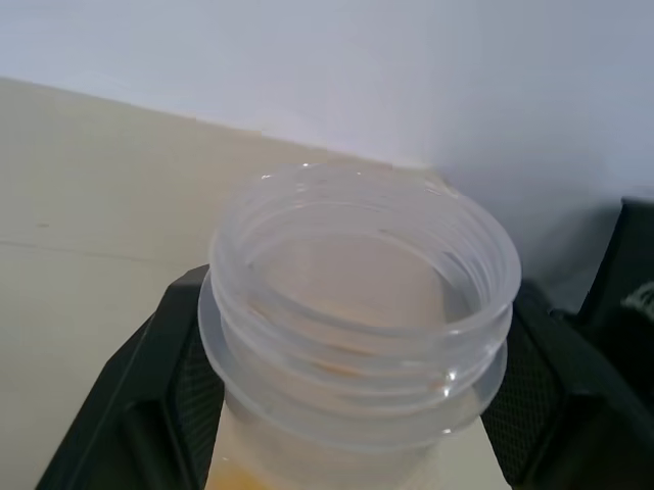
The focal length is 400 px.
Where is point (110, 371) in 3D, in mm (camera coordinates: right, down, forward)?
(-31, 19, 59)

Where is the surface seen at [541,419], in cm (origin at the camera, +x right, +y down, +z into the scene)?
(3.5, 2.8, 6.3)

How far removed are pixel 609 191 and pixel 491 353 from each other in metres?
0.963

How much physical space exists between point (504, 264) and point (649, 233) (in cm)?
92.2

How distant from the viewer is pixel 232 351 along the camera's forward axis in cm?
6.5

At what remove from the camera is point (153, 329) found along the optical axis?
0.064 meters

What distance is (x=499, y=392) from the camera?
0.072 m

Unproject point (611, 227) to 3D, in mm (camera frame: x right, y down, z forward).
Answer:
(637, -38, 876)

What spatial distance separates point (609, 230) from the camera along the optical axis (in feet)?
2.884

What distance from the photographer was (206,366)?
0.065 metres

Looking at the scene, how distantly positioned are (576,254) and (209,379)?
1.041 meters

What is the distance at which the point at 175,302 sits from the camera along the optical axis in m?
0.069

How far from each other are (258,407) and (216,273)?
23 millimetres

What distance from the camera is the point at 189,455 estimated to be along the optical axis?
0.063 meters

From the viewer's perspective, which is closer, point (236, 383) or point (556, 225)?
point (236, 383)

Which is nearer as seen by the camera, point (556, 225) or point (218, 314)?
point (218, 314)

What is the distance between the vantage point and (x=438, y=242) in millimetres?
82

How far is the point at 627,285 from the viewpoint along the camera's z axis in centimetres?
77.0

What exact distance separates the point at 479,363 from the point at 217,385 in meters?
0.044

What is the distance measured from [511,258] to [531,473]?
3.6 centimetres

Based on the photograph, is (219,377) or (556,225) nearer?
(219,377)
